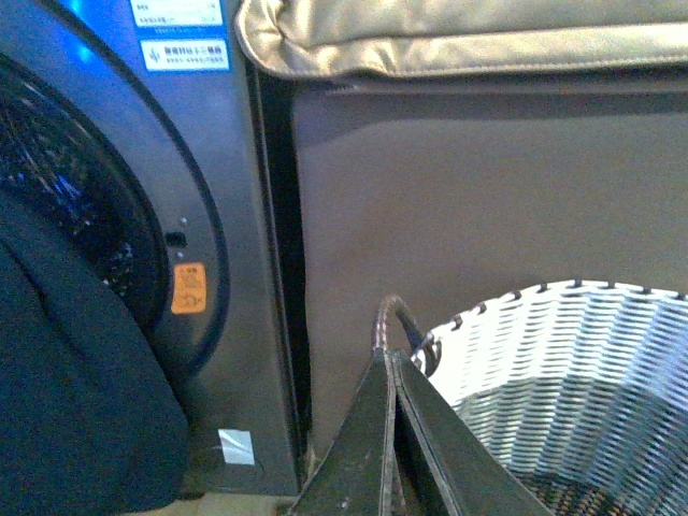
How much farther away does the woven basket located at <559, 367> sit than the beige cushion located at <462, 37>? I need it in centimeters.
17.6

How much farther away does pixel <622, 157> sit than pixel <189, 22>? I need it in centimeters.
5.3

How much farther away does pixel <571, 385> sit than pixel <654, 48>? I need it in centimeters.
19.3

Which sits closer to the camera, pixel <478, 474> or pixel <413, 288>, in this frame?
pixel <478, 474>

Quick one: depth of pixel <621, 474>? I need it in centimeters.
50.4

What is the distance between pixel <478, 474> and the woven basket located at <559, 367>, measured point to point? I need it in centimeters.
47.4

